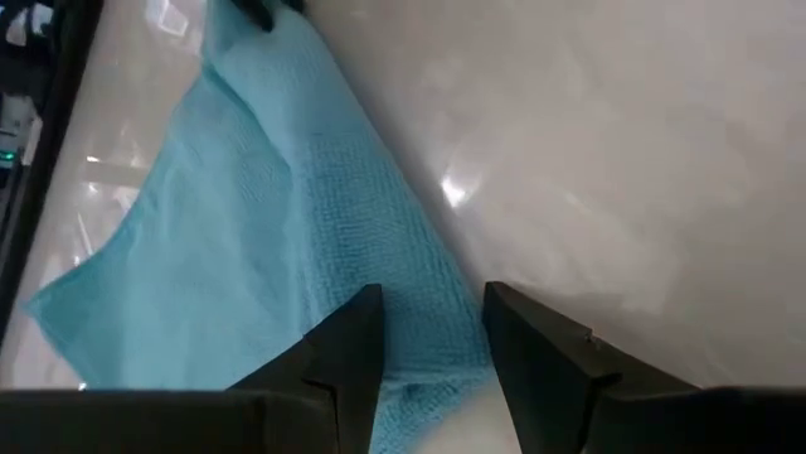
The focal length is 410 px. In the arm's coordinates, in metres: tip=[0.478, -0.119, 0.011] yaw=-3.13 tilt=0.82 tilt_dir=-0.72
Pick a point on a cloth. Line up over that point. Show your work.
Cloth: pixel (275, 220)
Spot straight below the gripper: (444, 302)
Gap right in the picture ≈ -0.070 m
Gap up in the picture ≈ 0.030 m
Picture right, in the arm's axes = (cos(yaw), sin(yaw)) = (cos(-3.13), sin(-3.13)) = (-1.000, -0.012)
Picture up, in the arm's axes = (-sin(yaw), cos(yaw)) = (0.012, -1.000)
Move = gap right · picture right + gap up · picture up = -0.070 · (-1.000, -0.012) + 0.030 · (0.012, -1.000) = (0.070, -0.029) m
Target = tip + move = (0.478, -0.119) + (0.070, -0.029) = (0.548, -0.148) m
Length of the move = √(0.070² + (-0.029)²) = 0.076 m
Lined up before moving (within 0.02 m)? 0.076 ≥ 0.02, so no
